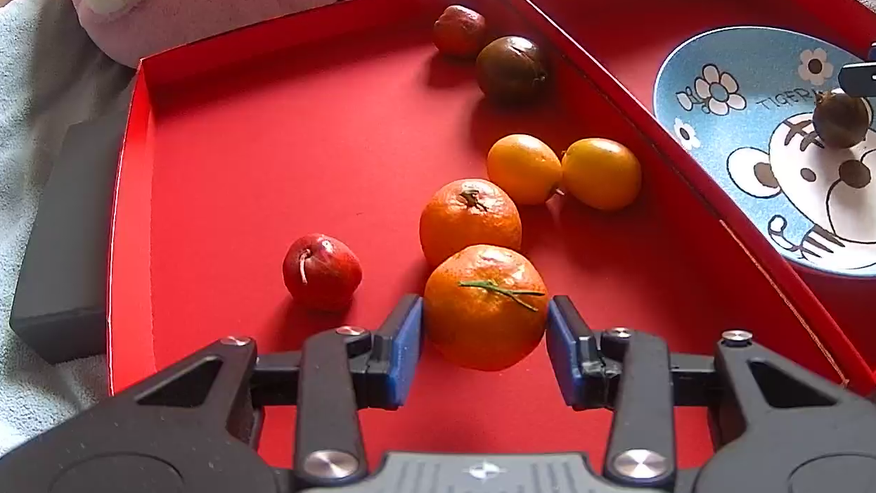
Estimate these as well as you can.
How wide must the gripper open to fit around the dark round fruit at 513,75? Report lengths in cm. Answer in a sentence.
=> The dark round fruit at 513,75 is approximately 3.8cm in width.
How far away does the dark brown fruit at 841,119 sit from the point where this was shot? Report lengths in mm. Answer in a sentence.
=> The dark brown fruit at 841,119 sits 276mm from the camera.
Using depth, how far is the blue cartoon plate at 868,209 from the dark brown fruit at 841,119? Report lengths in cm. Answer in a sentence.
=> Measured in 3D, the distance from the blue cartoon plate at 868,209 to the dark brown fruit at 841,119 is 6.0cm.
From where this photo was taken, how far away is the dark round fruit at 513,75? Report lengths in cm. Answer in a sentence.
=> Seen from the camera, the dark round fruit at 513,75 lies at a depth of 27.6cm.
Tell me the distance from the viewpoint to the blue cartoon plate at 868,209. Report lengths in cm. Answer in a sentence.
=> The z-distance from the camera to the blue cartoon plate at 868,209 is 25.2cm.
